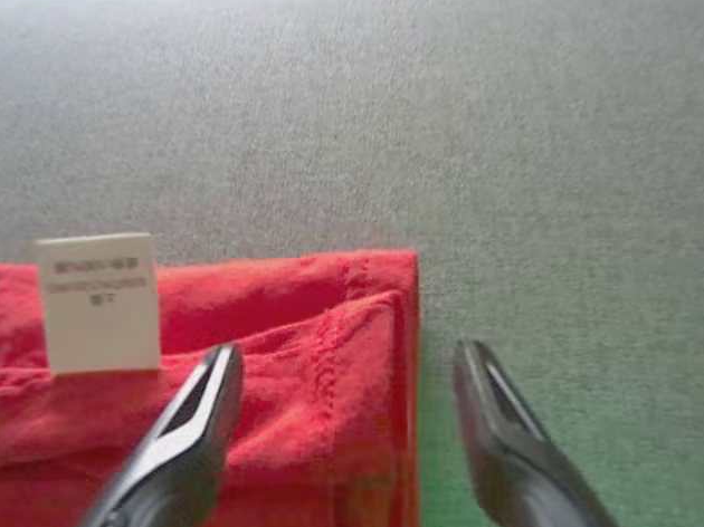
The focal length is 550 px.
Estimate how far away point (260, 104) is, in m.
0.21
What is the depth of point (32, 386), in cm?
13.5
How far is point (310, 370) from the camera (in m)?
0.13
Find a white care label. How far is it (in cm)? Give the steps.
Pixel: (95, 268)
Opposite edges: (93, 237), (104, 369)
Span in the image = √((104 − 93)² + (369 − 237)²) = 132 px
Real span ≈ 3.2 cm
Distance = focal length × real span / span in the image = 550 × 3.2 / 132 = 13.3 cm
